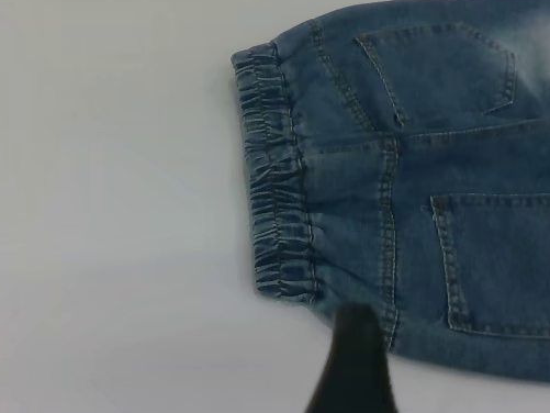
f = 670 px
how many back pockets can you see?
two
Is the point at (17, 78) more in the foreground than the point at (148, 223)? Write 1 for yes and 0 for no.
0
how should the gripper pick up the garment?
pinch a fold of fabric and lift gently
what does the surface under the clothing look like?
plain and white
